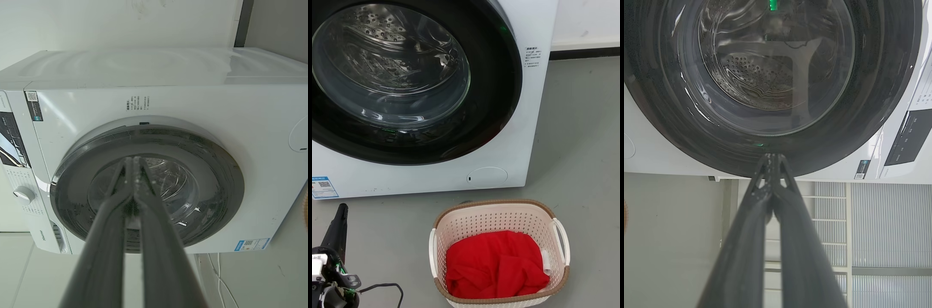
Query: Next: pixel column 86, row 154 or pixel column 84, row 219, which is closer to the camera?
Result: pixel column 86, row 154
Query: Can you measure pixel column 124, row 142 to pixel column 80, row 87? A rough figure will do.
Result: roughly 14 centimeters
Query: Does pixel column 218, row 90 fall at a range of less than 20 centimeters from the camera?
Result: no
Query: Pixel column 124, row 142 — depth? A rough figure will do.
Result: roughly 42 centimeters
